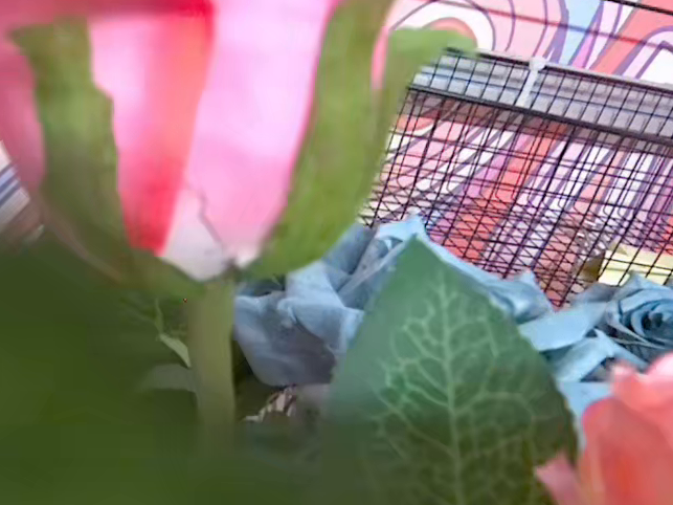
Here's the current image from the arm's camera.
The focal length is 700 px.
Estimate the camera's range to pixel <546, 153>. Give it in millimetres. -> About 584 millimetres from the camera.
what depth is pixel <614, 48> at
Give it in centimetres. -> Pixel <614, 48> sits about 58.2 centimetres away.
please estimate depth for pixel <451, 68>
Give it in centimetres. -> 50.8 centimetres from the camera.
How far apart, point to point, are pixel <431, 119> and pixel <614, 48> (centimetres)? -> My estimate is 14.8 centimetres.
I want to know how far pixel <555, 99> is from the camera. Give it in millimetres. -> The camera is 549 millimetres from pixel <555, 99>.
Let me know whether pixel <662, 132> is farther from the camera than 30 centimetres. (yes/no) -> yes
